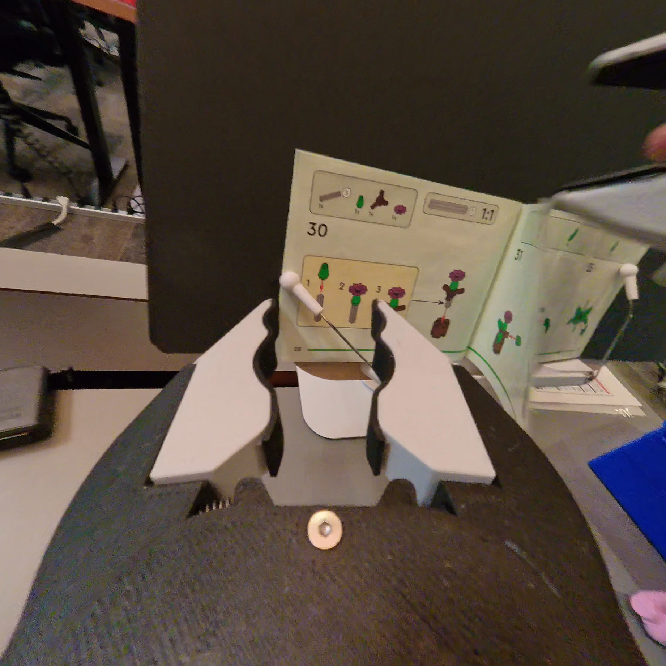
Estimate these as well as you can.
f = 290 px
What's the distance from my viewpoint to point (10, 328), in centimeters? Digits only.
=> 26.4
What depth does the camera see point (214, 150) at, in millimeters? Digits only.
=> 115
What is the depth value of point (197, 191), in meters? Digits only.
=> 0.119
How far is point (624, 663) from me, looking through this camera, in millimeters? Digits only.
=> 41
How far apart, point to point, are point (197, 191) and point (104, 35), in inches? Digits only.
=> 178.9
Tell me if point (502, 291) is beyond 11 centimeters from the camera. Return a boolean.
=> True
